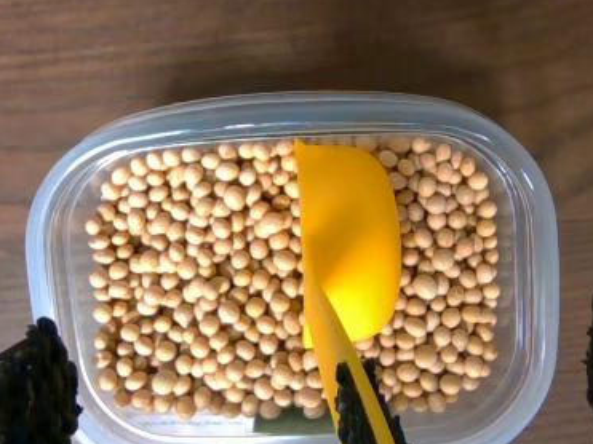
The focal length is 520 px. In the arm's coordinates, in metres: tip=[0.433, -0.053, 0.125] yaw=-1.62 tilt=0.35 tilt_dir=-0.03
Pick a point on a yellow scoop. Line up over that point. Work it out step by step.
Yellow scoop: pixel (347, 202)
Spot straight below the gripper: (314, 294)
Error right in the image ≈ 0.009 m
Error up in the image ≈ 0.022 m
Image right, in the arm's axes = (cos(yaw), sin(yaw)) = (cos(-1.62), sin(-1.62)) = (-0.049, -0.999)
Image up, in the arm's axes = (-sin(yaw), cos(yaw)) = (0.999, -0.049)
Move = error right × image right + error up × image up = 0.009 × (-0.049, -0.999) + 0.022 × (0.999, -0.049) = (0.022, -0.010) m
Goal = tip + move = (0.433, -0.053) + (0.022, -0.010) = (0.455, -0.063) m
Distance to move = √(0.022² + (-0.010)²) = 0.024 m
Lined up before moving (within 0.02 m)? 0.024 ≥ 0.02, so no
